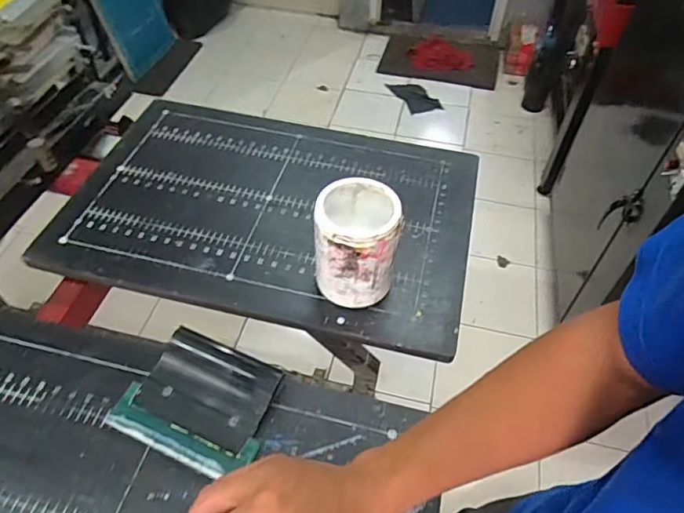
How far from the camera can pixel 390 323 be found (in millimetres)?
660

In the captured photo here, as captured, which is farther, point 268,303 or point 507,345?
point 507,345

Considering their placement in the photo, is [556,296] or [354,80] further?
[354,80]

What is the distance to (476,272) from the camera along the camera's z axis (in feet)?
6.239

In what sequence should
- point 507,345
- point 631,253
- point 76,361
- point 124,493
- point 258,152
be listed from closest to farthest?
point 124,493
point 76,361
point 258,152
point 631,253
point 507,345

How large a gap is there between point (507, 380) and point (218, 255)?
455 mm

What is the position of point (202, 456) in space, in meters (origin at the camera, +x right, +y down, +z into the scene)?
(-0.145, 0.207, 0.536)

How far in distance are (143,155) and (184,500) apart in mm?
568

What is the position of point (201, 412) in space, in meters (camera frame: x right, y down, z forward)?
(-0.154, 0.170, 0.565)

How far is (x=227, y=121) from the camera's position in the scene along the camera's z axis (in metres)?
0.934

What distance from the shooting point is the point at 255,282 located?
702 mm

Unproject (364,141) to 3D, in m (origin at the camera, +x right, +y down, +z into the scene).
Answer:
(0.039, -0.201, 0.904)

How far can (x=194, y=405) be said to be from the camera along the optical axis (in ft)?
1.869

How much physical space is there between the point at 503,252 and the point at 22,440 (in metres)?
1.738

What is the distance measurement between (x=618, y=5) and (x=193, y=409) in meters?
1.691

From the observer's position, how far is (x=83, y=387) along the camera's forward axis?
1.948ft

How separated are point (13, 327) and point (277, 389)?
346 millimetres

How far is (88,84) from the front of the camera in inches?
39.95

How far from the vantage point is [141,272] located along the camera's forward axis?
2.317ft

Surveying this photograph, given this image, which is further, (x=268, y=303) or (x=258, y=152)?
(x=258, y=152)

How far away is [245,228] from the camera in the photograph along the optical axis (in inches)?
30.12

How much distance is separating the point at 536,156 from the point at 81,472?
2.398 metres

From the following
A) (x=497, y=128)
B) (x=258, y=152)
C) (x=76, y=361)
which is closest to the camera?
(x=76, y=361)
